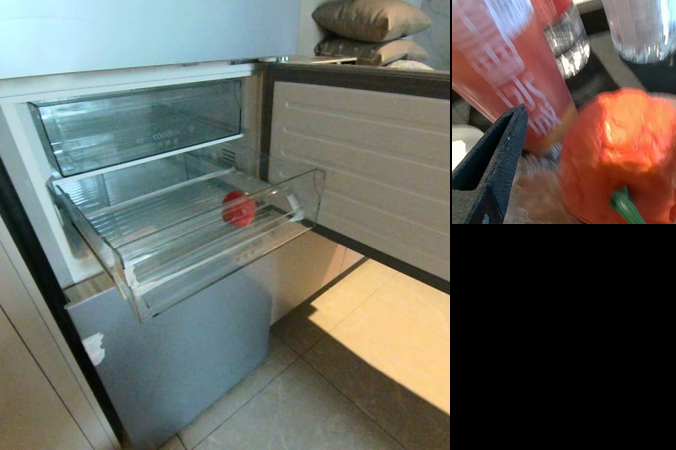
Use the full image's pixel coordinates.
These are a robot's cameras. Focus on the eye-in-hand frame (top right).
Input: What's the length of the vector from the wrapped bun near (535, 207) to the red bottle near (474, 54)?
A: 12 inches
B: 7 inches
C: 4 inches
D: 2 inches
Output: C
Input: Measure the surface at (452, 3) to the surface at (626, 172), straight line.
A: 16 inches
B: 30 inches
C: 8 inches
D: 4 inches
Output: D
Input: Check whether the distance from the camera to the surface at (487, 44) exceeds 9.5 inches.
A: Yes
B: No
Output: B
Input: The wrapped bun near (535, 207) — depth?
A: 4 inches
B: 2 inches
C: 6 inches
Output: C
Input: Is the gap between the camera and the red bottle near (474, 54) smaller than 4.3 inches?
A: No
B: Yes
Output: A
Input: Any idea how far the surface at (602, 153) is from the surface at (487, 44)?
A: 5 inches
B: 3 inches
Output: B
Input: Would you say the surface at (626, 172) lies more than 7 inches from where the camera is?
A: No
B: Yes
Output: A
